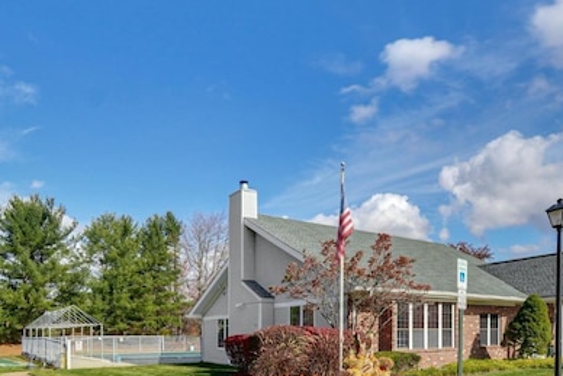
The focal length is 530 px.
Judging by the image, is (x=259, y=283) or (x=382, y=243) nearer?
(x=382, y=243)

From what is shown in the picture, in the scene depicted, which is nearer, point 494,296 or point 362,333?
point 362,333

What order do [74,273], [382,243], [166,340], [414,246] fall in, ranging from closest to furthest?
[382,243] < [414,246] < [166,340] < [74,273]

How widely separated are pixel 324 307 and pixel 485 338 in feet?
31.8

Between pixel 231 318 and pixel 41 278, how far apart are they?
25308mm

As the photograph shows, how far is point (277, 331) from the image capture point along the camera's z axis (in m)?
14.2

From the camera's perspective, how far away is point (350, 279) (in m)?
16.2

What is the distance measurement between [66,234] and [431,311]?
35.4m

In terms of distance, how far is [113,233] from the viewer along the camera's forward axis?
4501cm

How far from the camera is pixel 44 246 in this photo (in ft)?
144

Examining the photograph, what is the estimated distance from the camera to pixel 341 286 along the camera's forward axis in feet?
46.3

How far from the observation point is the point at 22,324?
136 feet

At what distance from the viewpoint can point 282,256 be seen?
66.6 ft

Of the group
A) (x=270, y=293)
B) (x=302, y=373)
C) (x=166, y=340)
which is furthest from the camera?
(x=166, y=340)

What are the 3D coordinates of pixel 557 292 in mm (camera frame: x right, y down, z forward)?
(5537, 2100, 10253)

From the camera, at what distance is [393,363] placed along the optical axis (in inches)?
645

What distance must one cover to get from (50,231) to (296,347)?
3610 cm

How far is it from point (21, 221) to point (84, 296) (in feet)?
25.8

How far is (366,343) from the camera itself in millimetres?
15890

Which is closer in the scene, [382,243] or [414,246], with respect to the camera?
[382,243]

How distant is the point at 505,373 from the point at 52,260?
3693cm

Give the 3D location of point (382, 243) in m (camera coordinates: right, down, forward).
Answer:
(3.18, 1.76, 16.45)

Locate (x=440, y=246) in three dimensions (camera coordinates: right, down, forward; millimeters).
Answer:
(8401, 3103, 27483)
